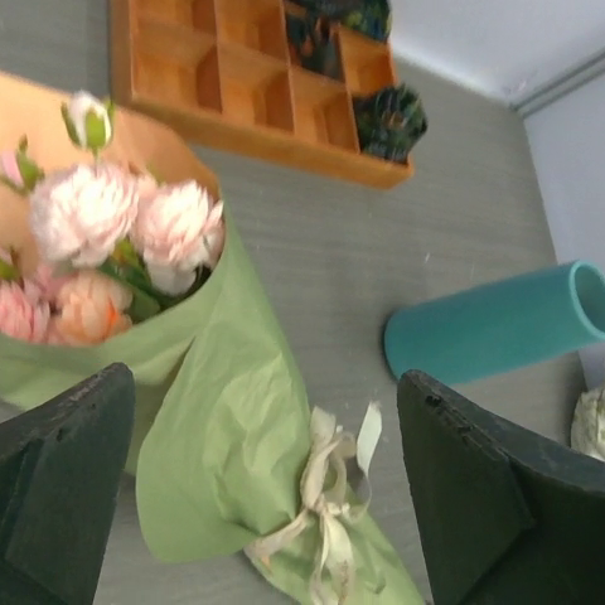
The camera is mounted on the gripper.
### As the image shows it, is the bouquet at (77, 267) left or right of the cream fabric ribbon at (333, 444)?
left

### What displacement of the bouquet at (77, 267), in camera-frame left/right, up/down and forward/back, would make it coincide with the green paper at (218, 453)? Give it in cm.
8.0 cm to the right / 12.8 cm down / 5.9 cm forward

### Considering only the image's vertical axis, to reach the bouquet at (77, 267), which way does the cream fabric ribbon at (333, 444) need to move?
up

